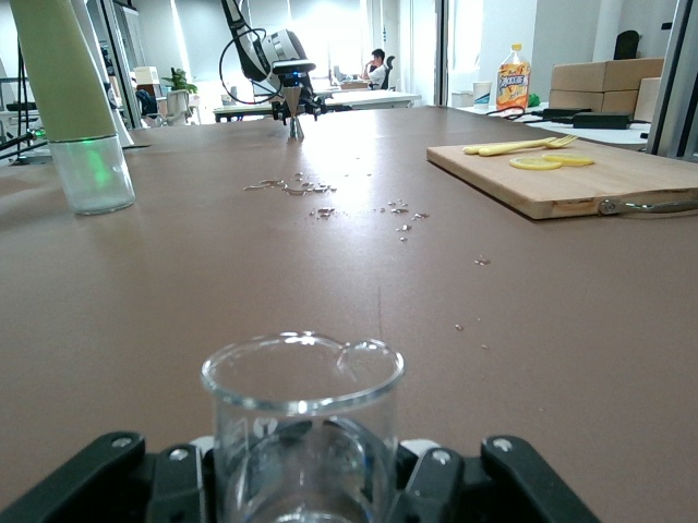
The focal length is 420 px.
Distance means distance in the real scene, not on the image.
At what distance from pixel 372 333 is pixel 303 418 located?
0.387 feet

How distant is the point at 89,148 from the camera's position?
1.522ft

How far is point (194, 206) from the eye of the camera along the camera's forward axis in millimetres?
495

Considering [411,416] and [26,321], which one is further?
[26,321]

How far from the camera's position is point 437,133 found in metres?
0.938

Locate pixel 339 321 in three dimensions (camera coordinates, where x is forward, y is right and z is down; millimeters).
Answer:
(238, -7, 33)

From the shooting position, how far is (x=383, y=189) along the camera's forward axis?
1.681 ft

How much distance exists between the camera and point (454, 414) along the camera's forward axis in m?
0.169

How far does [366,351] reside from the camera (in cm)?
21.2

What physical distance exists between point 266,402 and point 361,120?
1317mm

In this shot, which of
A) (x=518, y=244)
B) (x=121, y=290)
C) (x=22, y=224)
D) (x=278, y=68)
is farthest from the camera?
(x=278, y=68)

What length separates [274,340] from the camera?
0.743ft

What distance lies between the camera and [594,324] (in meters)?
0.220

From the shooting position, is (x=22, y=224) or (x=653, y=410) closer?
(x=653, y=410)

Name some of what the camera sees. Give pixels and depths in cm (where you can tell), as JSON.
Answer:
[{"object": "glass beaker", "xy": [300, 424]}, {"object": "cutting board", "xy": [568, 180], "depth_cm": 42.9}, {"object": "green bottle", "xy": [72, 102], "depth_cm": 44.4}]

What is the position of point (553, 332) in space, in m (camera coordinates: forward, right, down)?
(0.215, 0.103, 0.036)

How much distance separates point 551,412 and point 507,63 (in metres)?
1.419

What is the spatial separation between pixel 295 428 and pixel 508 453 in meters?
0.053
